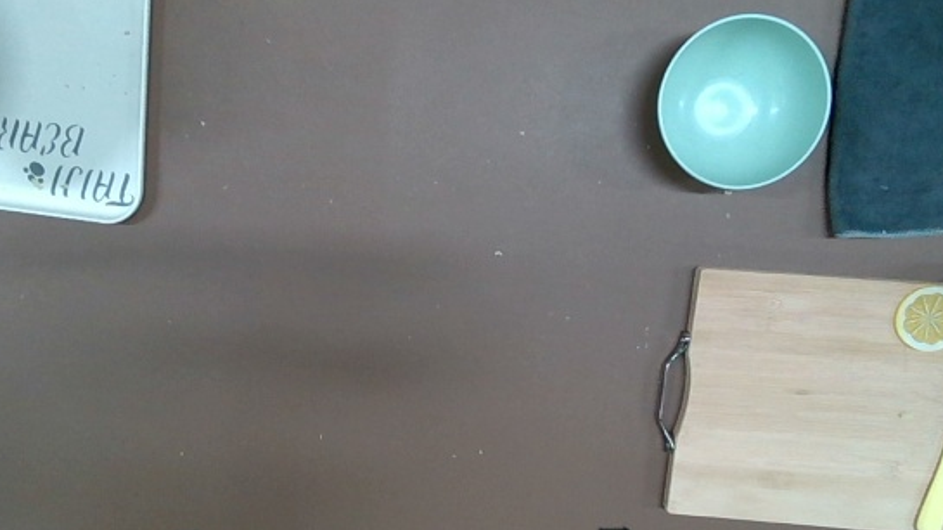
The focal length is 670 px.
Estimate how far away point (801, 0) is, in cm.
55.2
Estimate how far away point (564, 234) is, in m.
0.601
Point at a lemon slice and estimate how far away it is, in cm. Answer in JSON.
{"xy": [930, 321], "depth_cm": 57.9}
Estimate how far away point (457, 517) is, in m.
0.660
